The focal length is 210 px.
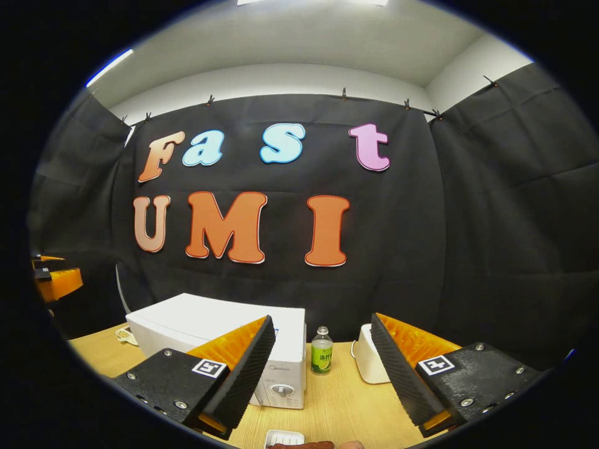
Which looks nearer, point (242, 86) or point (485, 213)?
point (485, 213)

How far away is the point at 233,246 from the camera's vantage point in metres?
0.750

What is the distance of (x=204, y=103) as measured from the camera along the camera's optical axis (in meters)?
0.861

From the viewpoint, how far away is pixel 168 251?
0.760 meters

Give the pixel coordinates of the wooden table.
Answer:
(344, 399)

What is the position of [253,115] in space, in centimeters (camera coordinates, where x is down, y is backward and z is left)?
(-61.0, -83.1, 24.2)

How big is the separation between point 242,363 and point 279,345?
11.46 inches

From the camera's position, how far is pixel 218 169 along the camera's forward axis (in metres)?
0.795

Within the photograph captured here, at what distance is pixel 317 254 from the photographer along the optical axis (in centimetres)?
73.6

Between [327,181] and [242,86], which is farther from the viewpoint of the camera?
[242,86]

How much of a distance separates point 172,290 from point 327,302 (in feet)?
2.304

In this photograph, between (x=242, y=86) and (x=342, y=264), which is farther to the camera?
(x=242, y=86)

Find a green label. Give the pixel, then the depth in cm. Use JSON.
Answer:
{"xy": [321, 359], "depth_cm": 41.9}

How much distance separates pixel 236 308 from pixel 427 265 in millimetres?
768

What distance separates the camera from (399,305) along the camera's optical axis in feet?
2.300

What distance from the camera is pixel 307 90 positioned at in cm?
93.3

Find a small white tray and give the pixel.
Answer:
(285, 438)

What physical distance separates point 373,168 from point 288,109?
534mm

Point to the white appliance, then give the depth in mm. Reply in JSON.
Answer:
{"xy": [365, 362], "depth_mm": 395}

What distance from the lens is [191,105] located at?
93.4 cm

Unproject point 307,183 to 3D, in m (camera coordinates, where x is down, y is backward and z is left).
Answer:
(-0.183, -0.773, -0.031)

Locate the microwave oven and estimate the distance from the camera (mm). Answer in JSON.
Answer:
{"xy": [213, 324], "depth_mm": 374}
